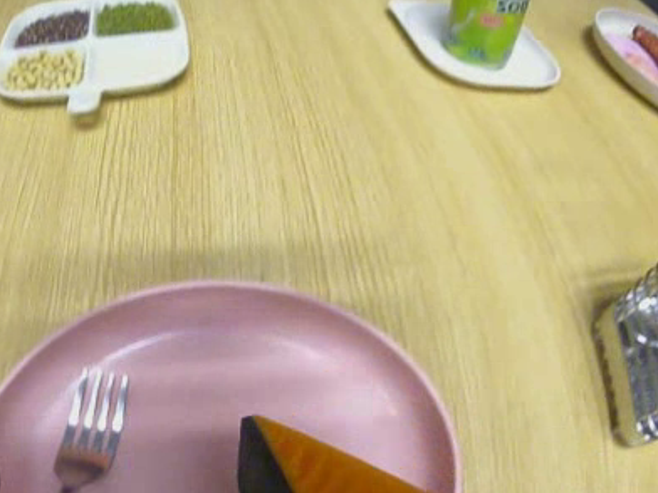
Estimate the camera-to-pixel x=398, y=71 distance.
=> Around 16.3 inches.
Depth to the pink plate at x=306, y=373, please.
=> Around 9.7 inches.
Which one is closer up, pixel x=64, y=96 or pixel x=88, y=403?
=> Pixel x=88, y=403.
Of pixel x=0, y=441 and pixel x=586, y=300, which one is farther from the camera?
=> Pixel x=586, y=300.
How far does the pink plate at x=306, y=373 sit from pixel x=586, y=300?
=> Around 7.0 inches.
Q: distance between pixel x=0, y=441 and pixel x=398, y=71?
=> Around 15.2 inches.
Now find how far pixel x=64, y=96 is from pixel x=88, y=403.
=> Around 9.8 inches.
